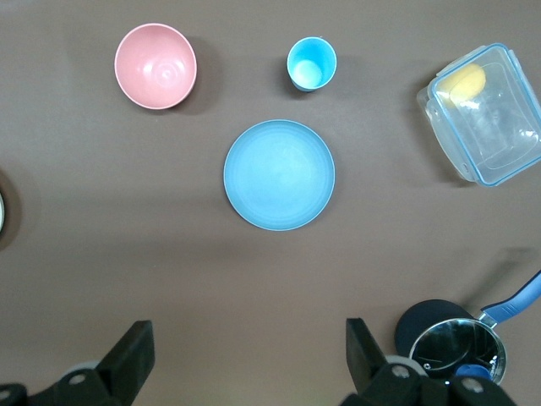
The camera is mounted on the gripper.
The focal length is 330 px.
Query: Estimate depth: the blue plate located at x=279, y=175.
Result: 606mm
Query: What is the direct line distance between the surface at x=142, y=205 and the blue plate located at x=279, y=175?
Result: 266mm
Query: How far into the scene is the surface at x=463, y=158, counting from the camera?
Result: 549mm
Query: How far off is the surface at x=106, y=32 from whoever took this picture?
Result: 577mm
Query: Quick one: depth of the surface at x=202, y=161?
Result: 608mm
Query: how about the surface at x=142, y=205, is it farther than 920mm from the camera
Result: no
